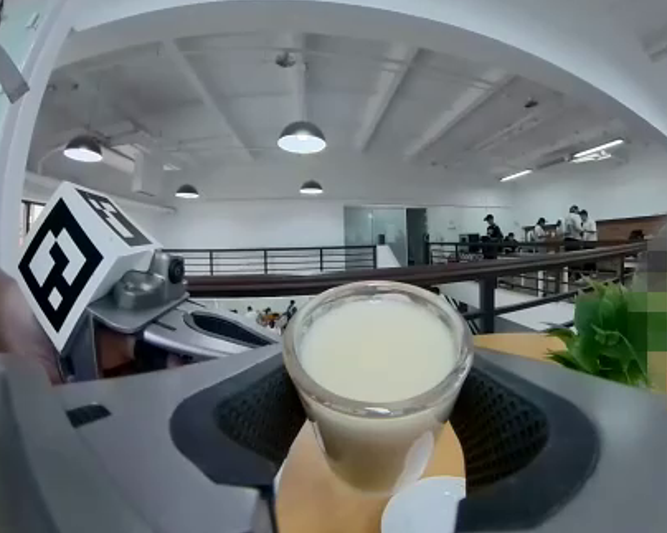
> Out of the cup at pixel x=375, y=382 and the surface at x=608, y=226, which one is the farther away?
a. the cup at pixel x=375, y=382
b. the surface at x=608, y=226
b. the surface at x=608, y=226
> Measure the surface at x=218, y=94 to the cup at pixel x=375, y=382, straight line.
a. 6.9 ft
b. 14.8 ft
b. 14.8 ft
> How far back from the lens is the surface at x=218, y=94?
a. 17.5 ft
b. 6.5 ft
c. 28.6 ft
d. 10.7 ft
d. 10.7 ft
